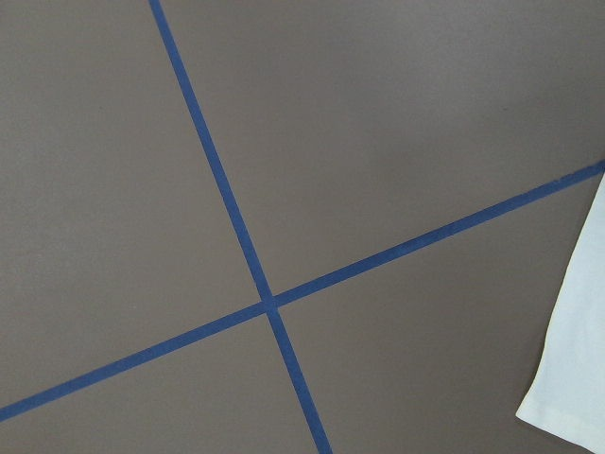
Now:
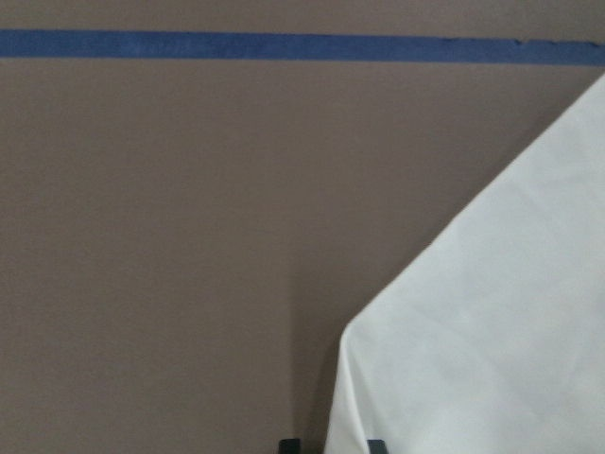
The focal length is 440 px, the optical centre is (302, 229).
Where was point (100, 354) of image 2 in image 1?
[444, 381]
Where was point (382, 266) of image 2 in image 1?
[545, 301]
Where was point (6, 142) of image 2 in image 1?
[371, 307]
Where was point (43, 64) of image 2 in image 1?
[372, 271]
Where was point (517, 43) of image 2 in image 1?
[558, 180]
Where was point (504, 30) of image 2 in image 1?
[549, 177]
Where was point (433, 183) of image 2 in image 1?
[550, 256]
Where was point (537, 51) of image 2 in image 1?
[569, 180]
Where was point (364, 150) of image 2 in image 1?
[514, 254]
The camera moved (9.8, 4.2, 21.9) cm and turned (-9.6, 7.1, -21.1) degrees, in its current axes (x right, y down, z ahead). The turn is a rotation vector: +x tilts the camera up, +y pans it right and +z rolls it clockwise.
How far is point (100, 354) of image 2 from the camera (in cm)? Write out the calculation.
In image 1: (444, 381)
Lens distortion: small
Corrected for the turn = (444, 381) rotated by (9.6, -7.1, 21.1) degrees = (335, 329)
Parallax in x = 335 - 100 = 235 px
Pixels from centre = 335 - 302 = 33 px
Depth = (focal length * move right - pixels from centre * move ahead) / parallax = (440 * 9.8 - 33 * 21.9) / 235 = (4312 - 722.7) / 235 = 3589.3 / 235 = 15.3 cm
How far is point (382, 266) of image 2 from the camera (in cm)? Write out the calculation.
In image 1: (545, 301)
Lens distortion: small
Corrected for the turn = (545, 301) rotated by (9.6, -7.1, 21.1) degrees = (449, 293)
Parallax in x = 449 - 382 = 67 px
Pixels from centre = 449 - 302 = 147 px
Depth = (focal length * move right - pixels from centre * move ahead) / parallax = (440 * 9.8 - 147 * 21.9) / 67 = (4312 - 3219.3) / 67 = 1092.7 / 67 = 16.3 cm
